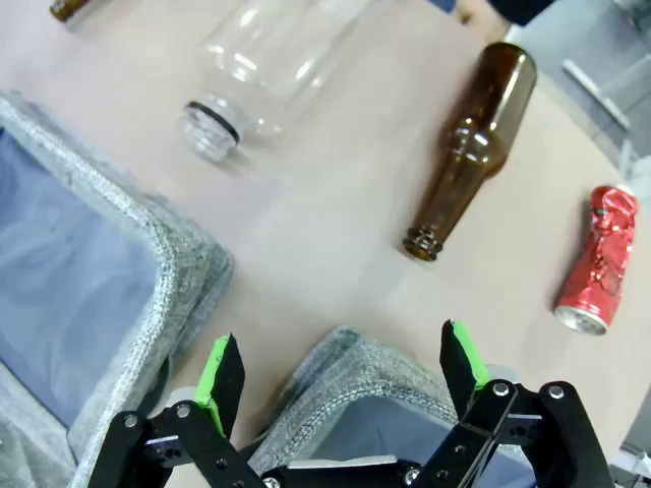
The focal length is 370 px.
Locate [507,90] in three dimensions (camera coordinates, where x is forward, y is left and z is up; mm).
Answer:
(235, -134, 118)

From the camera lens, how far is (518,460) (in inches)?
9.63

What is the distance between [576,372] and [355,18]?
37.2cm

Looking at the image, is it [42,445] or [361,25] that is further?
[361,25]

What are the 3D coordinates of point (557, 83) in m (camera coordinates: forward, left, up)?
(1.239, -0.979, 0.702)

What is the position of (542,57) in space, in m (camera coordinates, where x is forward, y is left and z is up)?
(1.231, -0.918, 0.817)

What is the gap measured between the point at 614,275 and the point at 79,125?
0.448m

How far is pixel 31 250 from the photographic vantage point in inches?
8.68

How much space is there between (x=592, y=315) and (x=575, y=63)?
161.8cm

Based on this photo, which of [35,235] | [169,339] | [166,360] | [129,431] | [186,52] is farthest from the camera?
[186,52]

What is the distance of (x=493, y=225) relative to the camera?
0.895 feet

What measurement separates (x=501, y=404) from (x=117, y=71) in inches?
13.12

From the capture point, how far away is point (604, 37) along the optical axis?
3.793 ft

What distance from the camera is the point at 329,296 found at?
0.829 ft

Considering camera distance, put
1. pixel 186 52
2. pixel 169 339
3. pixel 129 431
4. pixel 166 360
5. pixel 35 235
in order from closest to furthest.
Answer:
pixel 129 431, pixel 169 339, pixel 166 360, pixel 35 235, pixel 186 52

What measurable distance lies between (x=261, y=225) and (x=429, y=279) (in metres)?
0.125

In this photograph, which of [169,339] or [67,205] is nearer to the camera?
[169,339]

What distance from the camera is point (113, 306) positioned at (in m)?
0.226

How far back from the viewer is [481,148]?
0.754 ft

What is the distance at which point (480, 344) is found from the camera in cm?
26.3

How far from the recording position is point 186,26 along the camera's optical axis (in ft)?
0.850

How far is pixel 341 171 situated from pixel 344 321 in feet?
0.348

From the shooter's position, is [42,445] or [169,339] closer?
[169,339]
